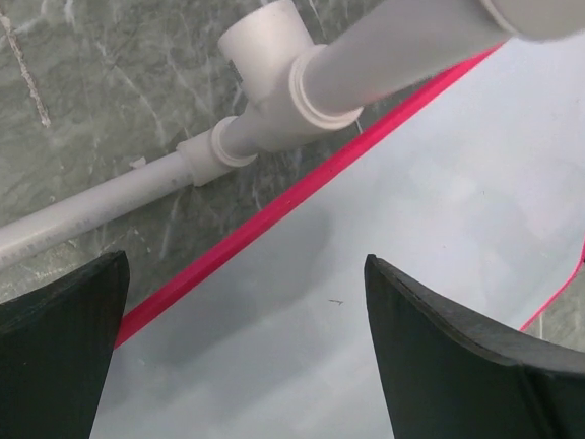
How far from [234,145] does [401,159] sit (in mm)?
119

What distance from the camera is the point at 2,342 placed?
0.08m

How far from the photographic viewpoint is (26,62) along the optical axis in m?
0.28

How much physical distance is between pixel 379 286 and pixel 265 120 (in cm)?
9.7

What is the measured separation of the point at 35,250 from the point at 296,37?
0.21 meters

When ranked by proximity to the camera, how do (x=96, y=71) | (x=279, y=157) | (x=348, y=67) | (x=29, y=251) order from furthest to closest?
1. (x=279, y=157)
2. (x=96, y=71)
3. (x=29, y=251)
4. (x=348, y=67)

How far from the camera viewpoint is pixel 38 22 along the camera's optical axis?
0.28 m

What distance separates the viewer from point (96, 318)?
11.8 centimetres

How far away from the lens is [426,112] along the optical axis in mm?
179

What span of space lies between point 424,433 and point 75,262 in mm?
267

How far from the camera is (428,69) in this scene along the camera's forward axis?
0.12 meters

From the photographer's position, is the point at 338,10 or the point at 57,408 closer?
the point at 57,408

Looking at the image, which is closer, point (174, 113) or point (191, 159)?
point (191, 159)

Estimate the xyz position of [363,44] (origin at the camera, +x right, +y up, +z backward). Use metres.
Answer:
(0.021, 0.052, -0.130)

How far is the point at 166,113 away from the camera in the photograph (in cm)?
31.6

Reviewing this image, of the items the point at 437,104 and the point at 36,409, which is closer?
the point at 36,409

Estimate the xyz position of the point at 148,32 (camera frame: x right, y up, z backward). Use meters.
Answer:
(-0.105, 0.136, -0.310)

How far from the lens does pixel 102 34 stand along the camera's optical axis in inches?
11.74

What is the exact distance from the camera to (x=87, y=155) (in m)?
0.30

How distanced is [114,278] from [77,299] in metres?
0.03

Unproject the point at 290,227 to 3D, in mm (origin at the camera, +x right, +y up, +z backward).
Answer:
(-1, -3, -161)

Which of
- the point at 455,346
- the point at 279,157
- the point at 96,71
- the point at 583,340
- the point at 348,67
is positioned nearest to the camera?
the point at 455,346

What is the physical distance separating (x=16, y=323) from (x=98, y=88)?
25.6cm
